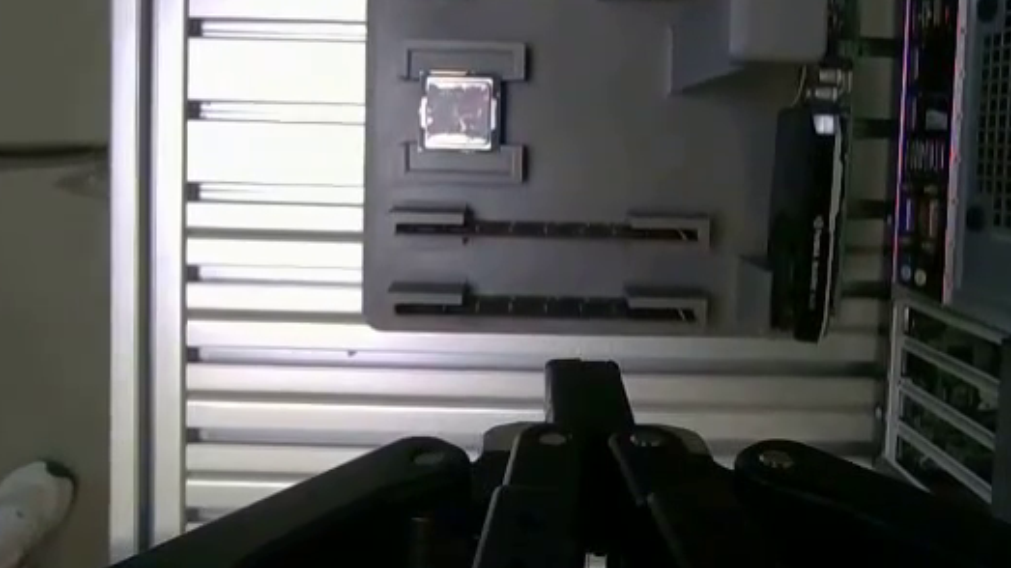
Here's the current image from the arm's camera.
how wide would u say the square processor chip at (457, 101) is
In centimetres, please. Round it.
around 4 centimetres
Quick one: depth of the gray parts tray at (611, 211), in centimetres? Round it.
around 36 centimetres
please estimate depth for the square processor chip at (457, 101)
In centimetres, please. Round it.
around 35 centimetres
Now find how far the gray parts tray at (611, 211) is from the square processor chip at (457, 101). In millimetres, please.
around 89 millimetres
